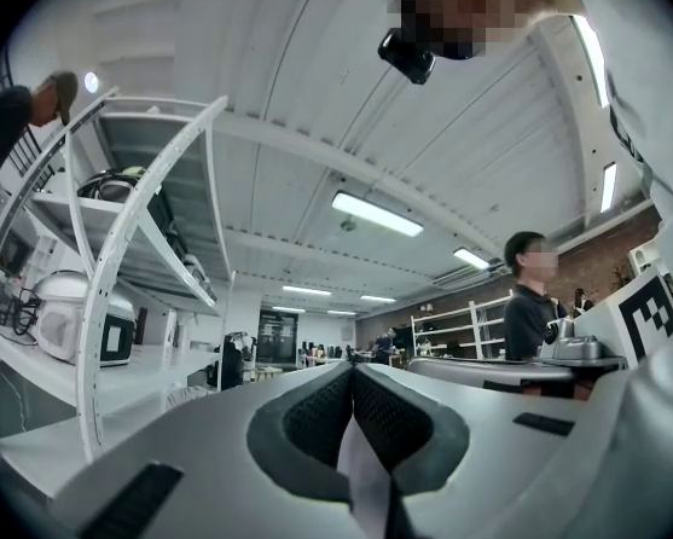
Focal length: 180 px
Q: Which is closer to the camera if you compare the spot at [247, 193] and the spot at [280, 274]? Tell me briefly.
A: Closer: the spot at [247, 193]
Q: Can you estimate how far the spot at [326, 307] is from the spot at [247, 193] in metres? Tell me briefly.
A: Somewhere around 3.50 m.
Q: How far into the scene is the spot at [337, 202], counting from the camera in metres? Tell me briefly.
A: Approximately 1.77 m.
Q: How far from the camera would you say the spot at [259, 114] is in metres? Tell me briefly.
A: About 1.25 m from the camera.
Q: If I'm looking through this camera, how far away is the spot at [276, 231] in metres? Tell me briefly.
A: It's roughly 2.85 m from the lens.
